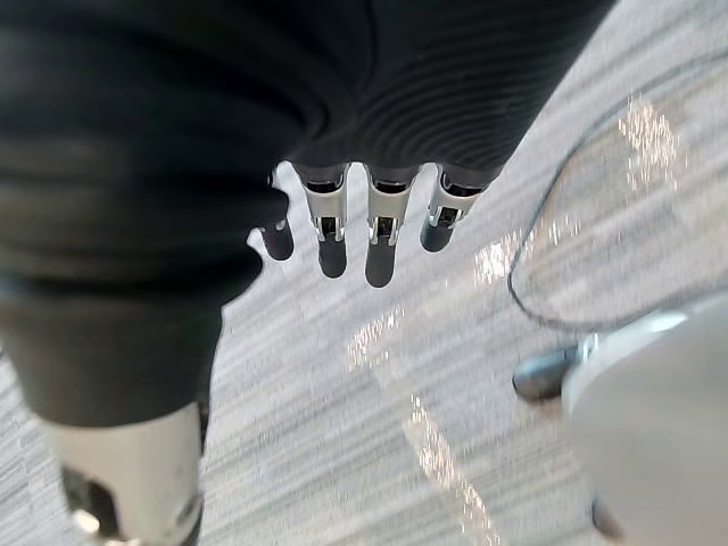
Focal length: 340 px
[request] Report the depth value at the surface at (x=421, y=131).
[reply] 7 cm
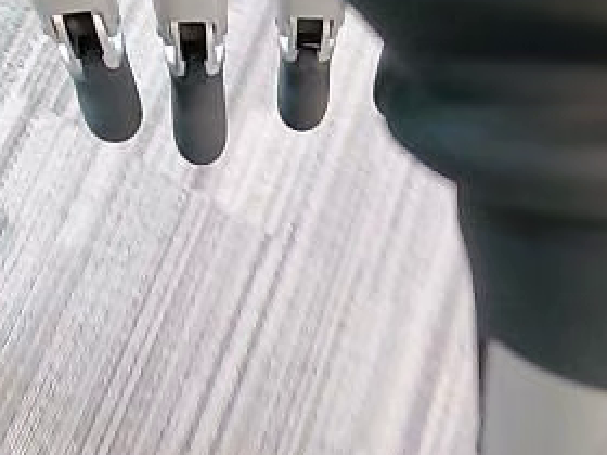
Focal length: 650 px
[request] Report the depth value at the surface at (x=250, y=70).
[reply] 70 cm
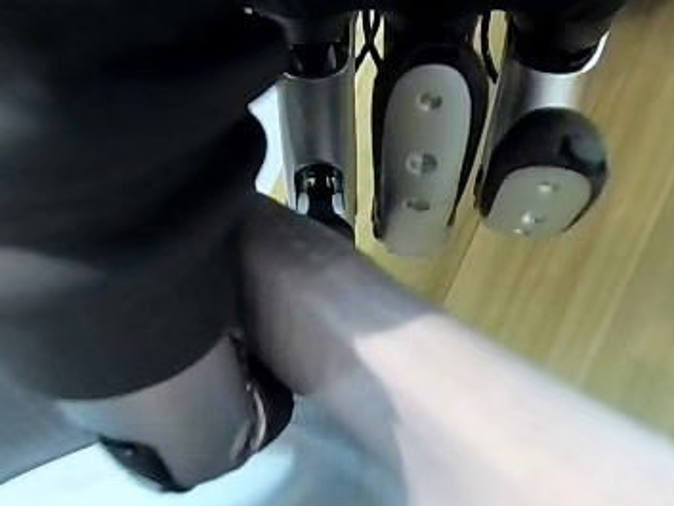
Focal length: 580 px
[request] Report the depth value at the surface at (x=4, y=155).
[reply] 5 cm
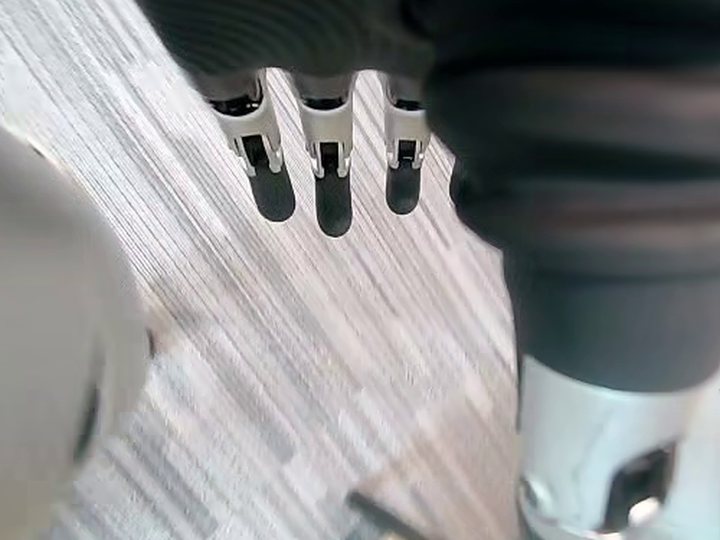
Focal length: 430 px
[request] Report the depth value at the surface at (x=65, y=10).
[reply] 54 cm
